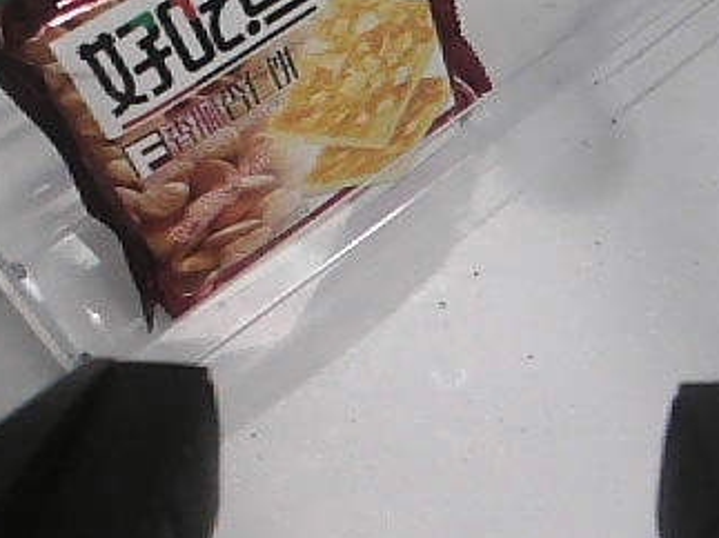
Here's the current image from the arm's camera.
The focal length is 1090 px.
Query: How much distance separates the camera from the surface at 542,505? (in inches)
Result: 13.7 in.
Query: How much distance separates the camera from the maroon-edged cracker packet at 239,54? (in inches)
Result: 12.8 in.
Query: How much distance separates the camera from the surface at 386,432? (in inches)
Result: 14.4 in.
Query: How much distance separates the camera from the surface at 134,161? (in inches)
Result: 12.8 in.
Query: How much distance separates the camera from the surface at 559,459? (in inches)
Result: 14.0 in.
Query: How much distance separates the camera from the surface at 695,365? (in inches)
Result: 14.4 in.
